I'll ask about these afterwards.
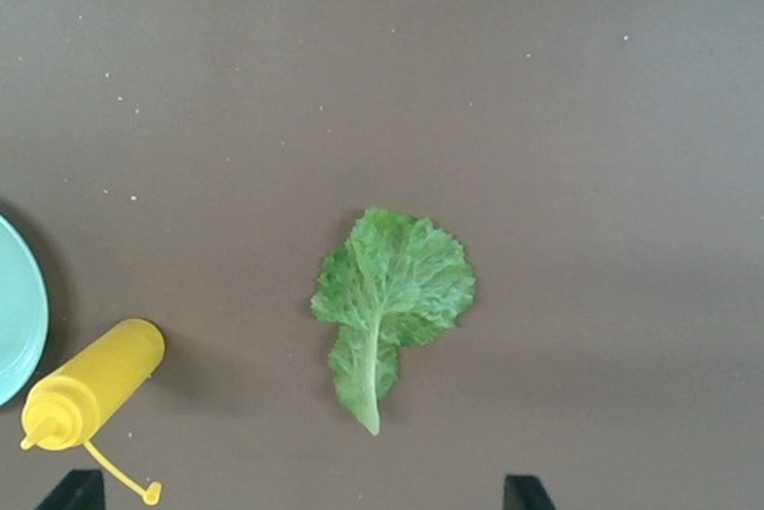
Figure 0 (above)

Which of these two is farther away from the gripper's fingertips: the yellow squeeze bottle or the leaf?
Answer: the leaf
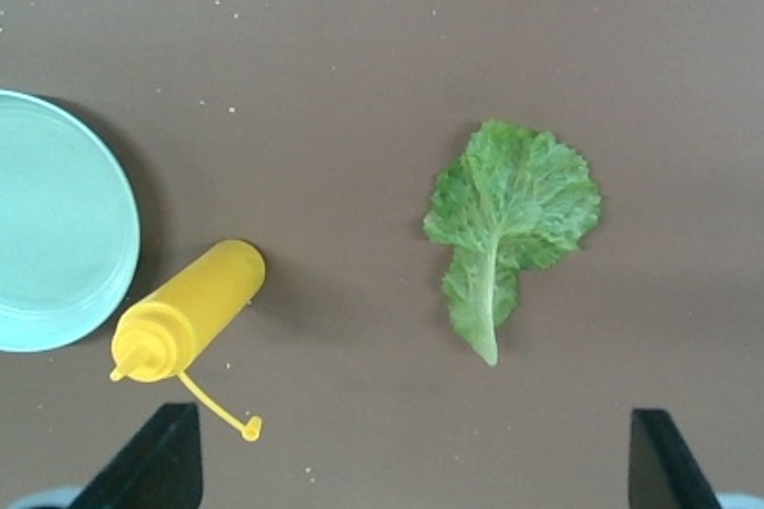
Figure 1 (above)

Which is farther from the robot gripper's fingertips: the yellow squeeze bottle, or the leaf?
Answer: the leaf
